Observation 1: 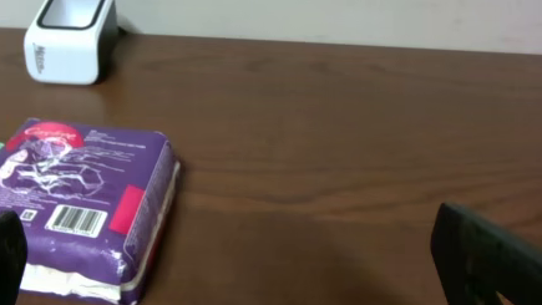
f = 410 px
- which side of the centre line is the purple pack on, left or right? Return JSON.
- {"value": "left"}
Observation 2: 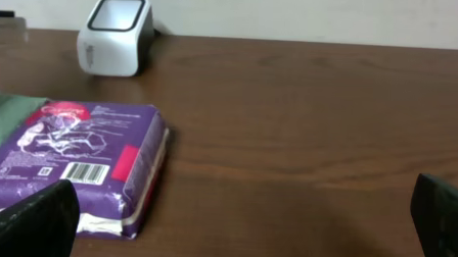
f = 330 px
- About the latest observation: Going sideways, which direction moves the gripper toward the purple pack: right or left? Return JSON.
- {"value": "left"}
